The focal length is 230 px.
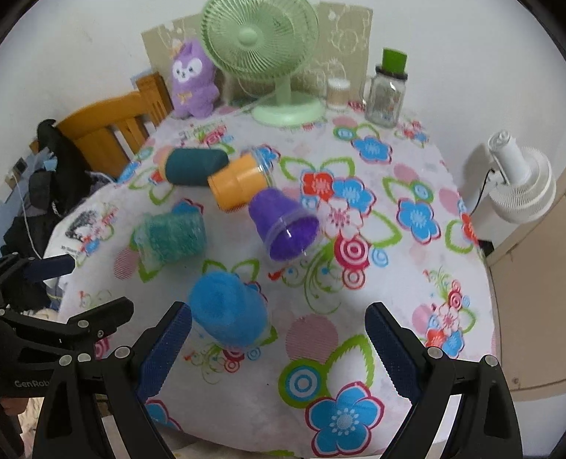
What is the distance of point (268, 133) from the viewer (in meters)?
0.447

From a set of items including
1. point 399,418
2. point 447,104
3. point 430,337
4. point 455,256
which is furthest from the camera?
point 447,104

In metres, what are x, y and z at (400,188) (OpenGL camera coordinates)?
(0.200, 0.072, -0.347)

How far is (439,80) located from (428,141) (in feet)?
0.742

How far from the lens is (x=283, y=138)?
0.432 metres

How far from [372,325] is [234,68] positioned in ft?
1.448

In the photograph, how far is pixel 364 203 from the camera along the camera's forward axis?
1.085 ft

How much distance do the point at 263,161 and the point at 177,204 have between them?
16.7 centimetres

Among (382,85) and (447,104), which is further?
(447,104)

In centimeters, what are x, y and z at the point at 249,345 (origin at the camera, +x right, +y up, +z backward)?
(-3.7, -12.9, -22.7)

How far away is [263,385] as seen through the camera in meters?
0.201

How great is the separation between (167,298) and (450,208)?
1.545 ft

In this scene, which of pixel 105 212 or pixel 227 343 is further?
pixel 105 212

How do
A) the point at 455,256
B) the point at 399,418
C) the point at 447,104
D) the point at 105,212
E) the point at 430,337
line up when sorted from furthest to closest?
1. the point at 447,104
2. the point at 105,212
3. the point at 455,256
4. the point at 430,337
5. the point at 399,418

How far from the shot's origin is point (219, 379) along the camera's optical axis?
0.671 ft

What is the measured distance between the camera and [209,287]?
184 millimetres

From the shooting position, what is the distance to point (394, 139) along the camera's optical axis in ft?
1.414

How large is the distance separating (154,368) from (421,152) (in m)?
0.537

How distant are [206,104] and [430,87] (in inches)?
24.17

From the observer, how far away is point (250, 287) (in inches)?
10.52

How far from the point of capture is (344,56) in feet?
1.441

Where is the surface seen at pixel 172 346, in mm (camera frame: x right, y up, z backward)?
(-51, -54, -86)

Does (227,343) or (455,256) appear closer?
(227,343)
